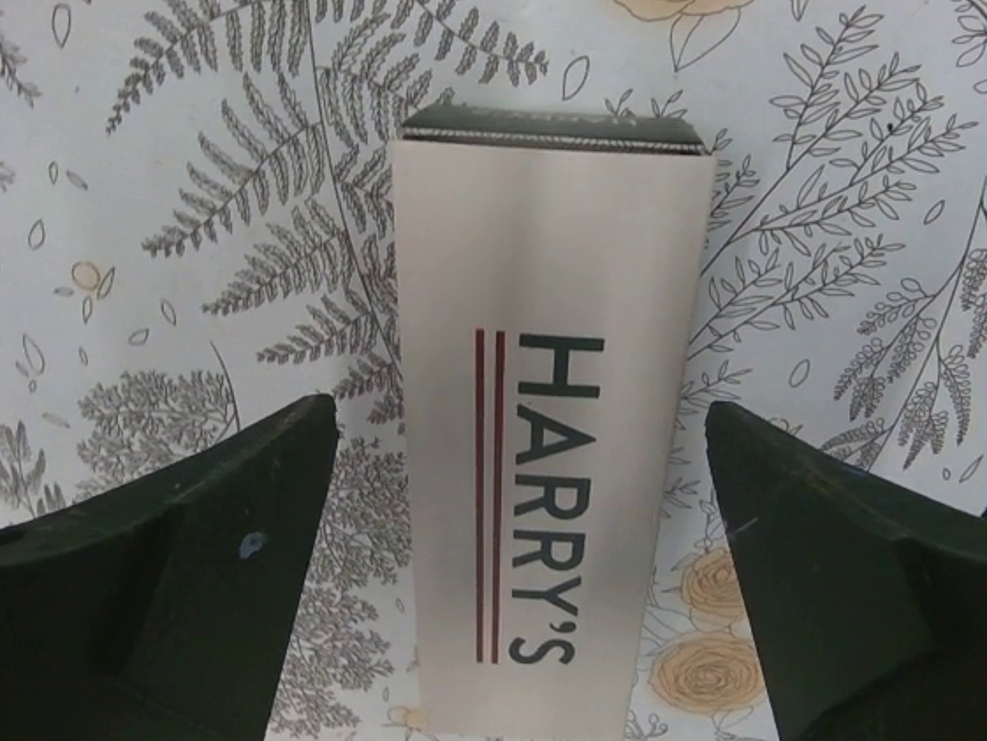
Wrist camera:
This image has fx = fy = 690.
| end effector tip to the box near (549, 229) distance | 4.5 centimeters |
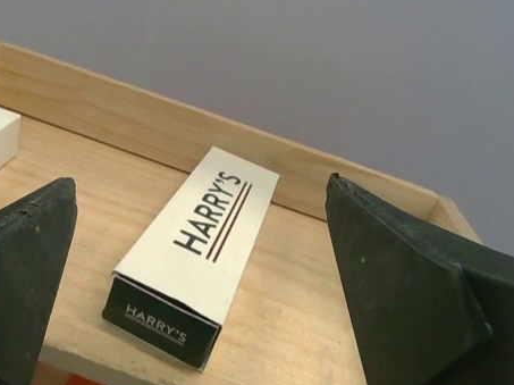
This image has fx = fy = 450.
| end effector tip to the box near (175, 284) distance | 8.2 centimeters |
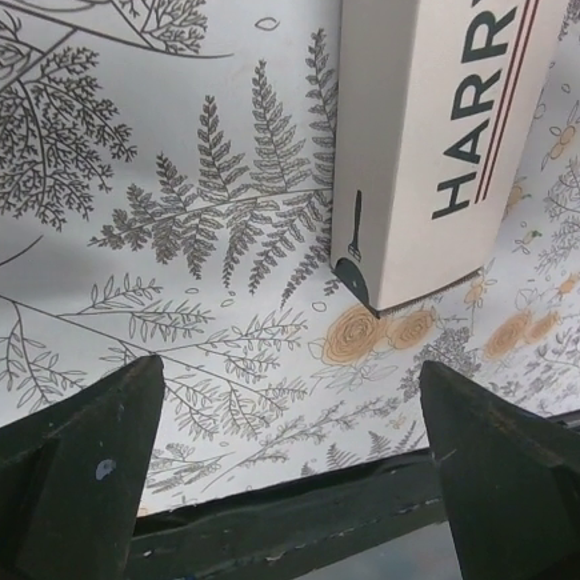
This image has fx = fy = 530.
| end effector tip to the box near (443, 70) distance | 9.0 centimeters |
